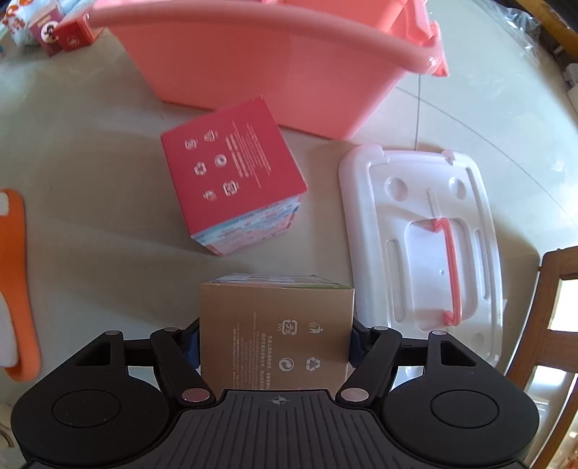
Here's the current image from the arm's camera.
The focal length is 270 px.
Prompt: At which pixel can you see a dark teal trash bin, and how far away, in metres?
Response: This image doesn't seem to have a dark teal trash bin in it.

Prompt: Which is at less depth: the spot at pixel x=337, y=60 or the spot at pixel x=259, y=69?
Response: It looks like the spot at pixel x=337, y=60 is nearer.

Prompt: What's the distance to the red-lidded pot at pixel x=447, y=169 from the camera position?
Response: The camera can't see the red-lidded pot from here.

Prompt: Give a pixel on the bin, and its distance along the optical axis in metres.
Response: x=274, y=61, 0.160 metres

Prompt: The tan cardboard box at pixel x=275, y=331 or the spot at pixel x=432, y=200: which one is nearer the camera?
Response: Pretty sure it's the tan cardboard box at pixel x=275, y=331.

